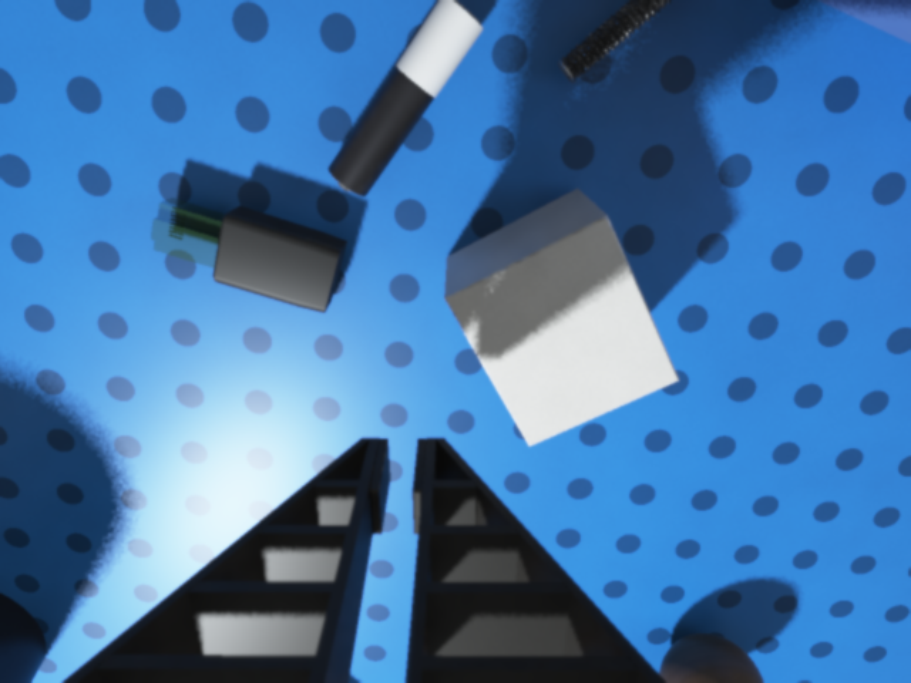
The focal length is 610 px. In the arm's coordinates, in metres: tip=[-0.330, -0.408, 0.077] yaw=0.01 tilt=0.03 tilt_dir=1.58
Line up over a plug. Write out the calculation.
Plug: at (254, 251)
Going straight down, the gripper lands at: (419, 349)
Offset right in the picture ≈ -0.037 m
Offset up in the picture ≈ 0.030 m
Picture right, in the arm's axes = (cos(yaw), sin(yaw)) = (cos(0.01), sin(0.01)) = (1.000, 0.010)
Picture up, in the arm's axes = (-sin(yaw), cos(yaw)) = (-0.010, 1.000)
Move = offset right * picture right + offset up * picture up = -0.037 * (1.000, 0.010) + 0.030 * (-0.010, 1.000) = (-0.037, 0.030) m
New position = tip + move = (-0.330, -0.408) + (-0.037, 0.030) = (-0.367, -0.378) m
Distance to move = sqrt((-0.037)^2 + 0.030^2) = 0.048 m
Lined up to begin with (within 0.02 m)? 0.048 >= 0.02, so no
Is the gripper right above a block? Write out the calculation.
Block: at (557, 318)
Going straight down, the gripper lands at: (419, 349)
Offset right in the picture ≈ 0.030 m
Offset up in the picture ≈ 0.022 m
Picture right, in the arm's axes = (cos(yaw), sin(yaw)) = (cos(0.01), sin(0.01)) = (1.000, 0.010)
Picture up, in the arm's axes = (-sin(yaw), cos(yaw)) = (-0.010, 1.000)
Move = offset right * picture right + offset up * picture up = 0.030 * (1.000, 0.010) + 0.022 * (-0.010, 1.000) = (0.030, 0.022) m
New position = tip + move = (-0.330, -0.408) + (0.030, 0.022) = (-0.300, -0.386) m
Distance to move = sqrt(0.030^2 + 0.022^2) = 0.037 m
Lined up (within 0.02 m)? 0.037 >= 0.02, so no
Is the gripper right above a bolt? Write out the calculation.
Bolt: at (608, 36)
Going straight down, the gripper lands at: (419, 349)
Offset right in the picture ≈ 0.042 m
Offset up in the picture ≈ 0.075 m
Picture right, in the arm's axes = (cos(yaw), sin(yaw)) = (cos(0.01), sin(0.01)) = (1.000, 0.010)
Picture up, in the arm's axes = (-sin(yaw), cos(yaw)) = (-0.010, 1.000)
Move = offset right * picture right + offset up * picture up = 0.042 * (1.000, 0.010) + 0.075 * (-0.010, 1.000) = (0.041, 0.075) m
New position = tip + move = (-0.330, -0.408) + (0.041, 0.075) = (-0.289, -0.333) m
Distance to move = sqrt(0.041^2 + 0.075^2) = 0.085 m
Lined up (within 0.02 m)? 0.085 >= 0.02, so no
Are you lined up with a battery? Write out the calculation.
Battery: at (404, 96)
Going straight down, the gripper lands at: (419, 349)
Offset right in the picture ≈ 0.000 m
Offset up in the picture ≈ 0.063 m
Picture right, in the arm's axes = (cos(yaw), sin(yaw)) = (cos(0.01), sin(0.01)) = (1.000, 0.010)
Picture up, in the arm's axes = (-sin(yaw), cos(yaw)) = (-0.010, 1.000)
Move = offset right * picture right + offset up * picture up = 0.000 * (1.000, 0.010) + 0.063 * (-0.010, 1.000) = (-0.001, 0.063) m
New position = tip + move = (-0.330, -0.408) + (-0.001, 0.063) = (-0.331, -0.345) m
Distance to move = sqrt((-0.001)^2 + 0.063^2) = 0.063 m
Lined up (within 0.02 m)? 0.063 >= 0.02, so no
